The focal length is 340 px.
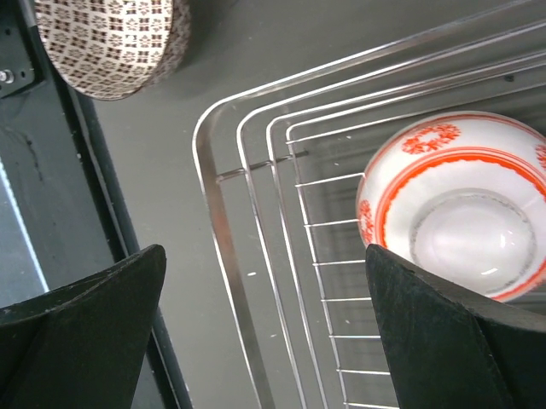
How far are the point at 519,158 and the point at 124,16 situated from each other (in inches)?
11.34

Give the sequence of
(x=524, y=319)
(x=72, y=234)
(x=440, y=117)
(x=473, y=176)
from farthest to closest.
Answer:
(x=72, y=234)
(x=440, y=117)
(x=473, y=176)
(x=524, y=319)

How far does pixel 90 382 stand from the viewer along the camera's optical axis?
0.090 meters

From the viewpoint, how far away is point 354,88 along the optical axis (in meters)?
0.229

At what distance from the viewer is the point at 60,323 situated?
0.078 metres

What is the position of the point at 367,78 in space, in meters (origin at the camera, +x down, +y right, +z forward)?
(-0.087, 0.064, 0.224)

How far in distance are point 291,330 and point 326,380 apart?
55 millimetres

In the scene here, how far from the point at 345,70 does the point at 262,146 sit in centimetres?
8.2

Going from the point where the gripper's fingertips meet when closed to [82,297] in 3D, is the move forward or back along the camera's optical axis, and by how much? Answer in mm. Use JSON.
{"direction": "back", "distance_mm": 60}

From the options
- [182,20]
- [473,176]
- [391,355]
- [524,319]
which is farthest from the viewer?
[182,20]

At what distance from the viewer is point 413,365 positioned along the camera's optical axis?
0.099 metres

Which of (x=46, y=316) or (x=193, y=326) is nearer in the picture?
(x=46, y=316)

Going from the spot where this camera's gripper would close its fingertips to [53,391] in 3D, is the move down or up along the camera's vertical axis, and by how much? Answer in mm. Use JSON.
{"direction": "down", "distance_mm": 22}

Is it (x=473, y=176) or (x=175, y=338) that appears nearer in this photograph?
(x=473, y=176)

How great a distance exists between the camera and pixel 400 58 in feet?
0.705

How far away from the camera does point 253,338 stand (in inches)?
7.28

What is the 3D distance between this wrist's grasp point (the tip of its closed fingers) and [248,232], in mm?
140

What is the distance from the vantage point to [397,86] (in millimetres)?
219

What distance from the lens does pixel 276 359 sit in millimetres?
311

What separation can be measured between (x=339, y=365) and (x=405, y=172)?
0.203 m

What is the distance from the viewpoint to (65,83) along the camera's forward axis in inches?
12.84

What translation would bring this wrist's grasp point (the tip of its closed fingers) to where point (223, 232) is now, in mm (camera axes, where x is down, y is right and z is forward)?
(-8, -22, 21)

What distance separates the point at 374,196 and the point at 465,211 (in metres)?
0.040

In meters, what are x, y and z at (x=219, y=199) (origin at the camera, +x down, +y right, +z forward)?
(-0.004, -0.027, 0.170)

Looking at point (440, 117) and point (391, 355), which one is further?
point (440, 117)

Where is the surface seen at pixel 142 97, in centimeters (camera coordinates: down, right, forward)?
(-9.7, -11.6, 29.4)

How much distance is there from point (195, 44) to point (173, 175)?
112 millimetres
